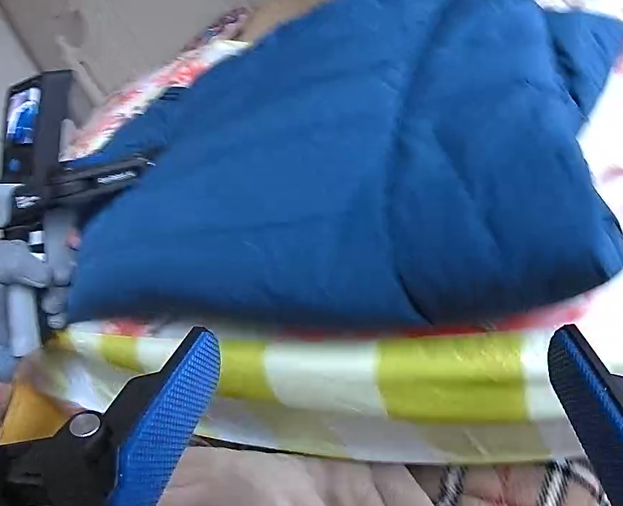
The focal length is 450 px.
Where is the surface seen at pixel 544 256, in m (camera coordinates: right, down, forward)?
(0.077, 0.002, 0.134)

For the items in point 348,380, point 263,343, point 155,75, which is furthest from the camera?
point 155,75

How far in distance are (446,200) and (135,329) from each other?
21.0 centimetres

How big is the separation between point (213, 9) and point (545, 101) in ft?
5.32

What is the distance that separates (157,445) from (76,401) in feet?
1.14

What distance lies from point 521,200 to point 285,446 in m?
0.18

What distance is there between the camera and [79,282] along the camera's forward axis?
0.30 metres

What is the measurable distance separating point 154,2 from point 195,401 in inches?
72.72

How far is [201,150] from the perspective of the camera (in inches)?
11.11

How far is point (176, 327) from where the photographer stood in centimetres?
25.1

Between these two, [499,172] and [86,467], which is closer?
[86,467]

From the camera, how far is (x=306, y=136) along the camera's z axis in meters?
0.22

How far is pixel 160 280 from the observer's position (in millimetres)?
237

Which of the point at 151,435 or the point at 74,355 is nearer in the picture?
the point at 151,435

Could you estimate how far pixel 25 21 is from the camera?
73.39 inches

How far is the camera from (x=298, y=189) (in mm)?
203

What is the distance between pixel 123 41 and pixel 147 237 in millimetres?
1881

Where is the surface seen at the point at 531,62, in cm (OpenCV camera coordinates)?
(9.7, -8.6, 17.1)

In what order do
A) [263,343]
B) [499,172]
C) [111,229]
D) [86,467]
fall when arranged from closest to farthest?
[86,467] → [499,172] → [263,343] → [111,229]

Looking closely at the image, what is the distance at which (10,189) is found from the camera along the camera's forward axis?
11.08 inches

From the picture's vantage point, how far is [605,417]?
0.07 m

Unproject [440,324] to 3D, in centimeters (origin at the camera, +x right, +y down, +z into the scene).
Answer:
(4.7, 2.7, 16.1)

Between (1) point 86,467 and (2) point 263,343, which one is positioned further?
(2) point 263,343
